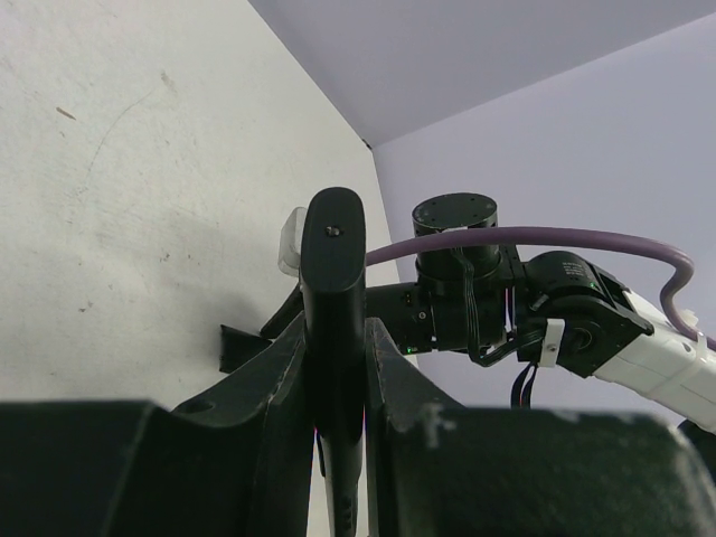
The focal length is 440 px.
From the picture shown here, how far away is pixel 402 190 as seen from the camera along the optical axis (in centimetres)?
100.8

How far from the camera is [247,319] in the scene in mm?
404

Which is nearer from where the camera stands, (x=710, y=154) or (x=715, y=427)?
(x=715, y=427)

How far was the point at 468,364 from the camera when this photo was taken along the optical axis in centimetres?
86.1

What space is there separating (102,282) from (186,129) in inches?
7.24

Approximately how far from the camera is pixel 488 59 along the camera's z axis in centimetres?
84.8

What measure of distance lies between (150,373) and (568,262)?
0.30m

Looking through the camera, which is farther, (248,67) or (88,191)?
(248,67)

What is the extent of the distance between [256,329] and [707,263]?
0.77 m

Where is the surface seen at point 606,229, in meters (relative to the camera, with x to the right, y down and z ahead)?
(0.470, -0.082, 0.816)

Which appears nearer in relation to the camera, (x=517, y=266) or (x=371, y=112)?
(x=517, y=266)

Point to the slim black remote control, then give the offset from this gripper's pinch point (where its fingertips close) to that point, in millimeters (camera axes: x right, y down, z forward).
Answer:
(333, 280), offset (1, -16, -60)

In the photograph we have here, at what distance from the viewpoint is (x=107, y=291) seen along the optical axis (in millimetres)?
277

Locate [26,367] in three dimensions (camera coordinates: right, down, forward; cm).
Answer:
(-16.7, 4.8, 22.0)

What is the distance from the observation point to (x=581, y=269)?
12.35 inches

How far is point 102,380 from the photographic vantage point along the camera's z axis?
256mm

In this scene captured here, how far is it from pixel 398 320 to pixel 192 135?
0.26m

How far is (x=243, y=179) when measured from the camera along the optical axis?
1.527 ft
